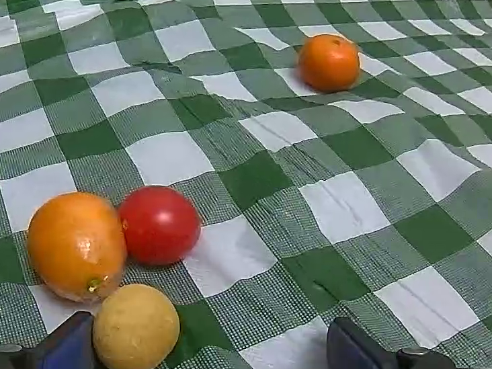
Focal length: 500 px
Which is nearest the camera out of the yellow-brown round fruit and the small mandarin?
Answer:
The yellow-brown round fruit.
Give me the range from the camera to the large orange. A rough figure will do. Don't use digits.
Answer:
Sixteen centimetres.
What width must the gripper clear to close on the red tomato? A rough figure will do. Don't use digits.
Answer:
Three centimetres.
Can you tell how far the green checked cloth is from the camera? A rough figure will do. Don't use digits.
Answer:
Twenty centimetres.
